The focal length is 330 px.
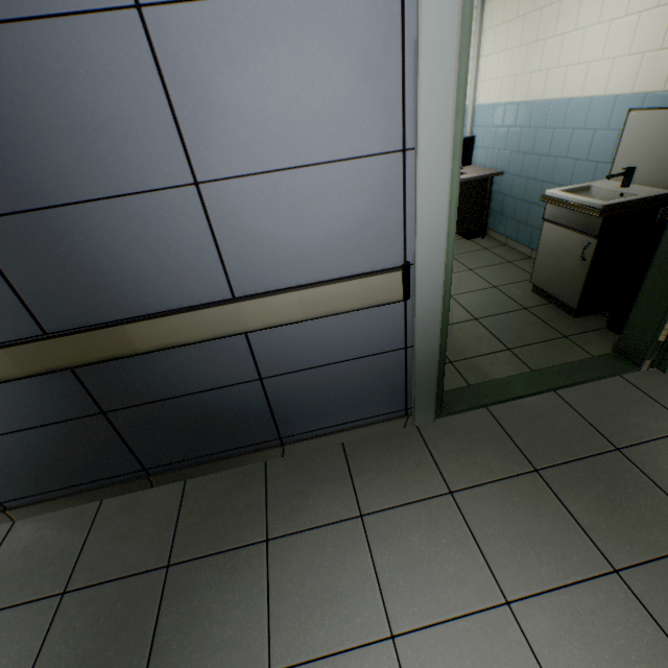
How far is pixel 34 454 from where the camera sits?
5.85ft

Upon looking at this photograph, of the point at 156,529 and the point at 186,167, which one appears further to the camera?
the point at 156,529

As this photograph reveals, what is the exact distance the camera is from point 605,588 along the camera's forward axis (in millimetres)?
1396

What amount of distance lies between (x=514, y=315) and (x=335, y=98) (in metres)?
2.62

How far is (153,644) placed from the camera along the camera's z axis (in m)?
1.43

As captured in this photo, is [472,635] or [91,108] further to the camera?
[472,635]

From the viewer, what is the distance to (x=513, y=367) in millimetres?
2539

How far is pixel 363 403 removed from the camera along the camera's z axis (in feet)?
6.69

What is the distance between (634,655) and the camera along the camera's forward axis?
48.3 inches

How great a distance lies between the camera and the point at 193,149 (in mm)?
1196

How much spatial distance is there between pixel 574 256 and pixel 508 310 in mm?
676

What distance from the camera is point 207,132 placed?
1.18 meters

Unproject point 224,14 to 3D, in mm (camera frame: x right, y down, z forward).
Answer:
(-335, -984, 1027)

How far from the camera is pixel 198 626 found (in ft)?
4.78

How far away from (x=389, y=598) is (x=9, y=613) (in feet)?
5.91

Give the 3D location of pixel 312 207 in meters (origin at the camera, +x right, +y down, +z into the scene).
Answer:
(-0.09, -0.52, 1.38)

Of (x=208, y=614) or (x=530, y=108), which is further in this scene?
(x=530, y=108)

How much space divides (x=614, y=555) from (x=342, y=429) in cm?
140

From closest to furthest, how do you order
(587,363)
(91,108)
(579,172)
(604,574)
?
(91,108) < (604,574) < (587,363) < (579,172)

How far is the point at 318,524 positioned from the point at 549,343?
2265 millimetres

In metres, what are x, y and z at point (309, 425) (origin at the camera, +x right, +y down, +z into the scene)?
(-0.15, 0.56, 2.05)

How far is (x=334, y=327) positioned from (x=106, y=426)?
1.32m

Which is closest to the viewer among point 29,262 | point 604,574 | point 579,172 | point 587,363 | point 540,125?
point 29,262
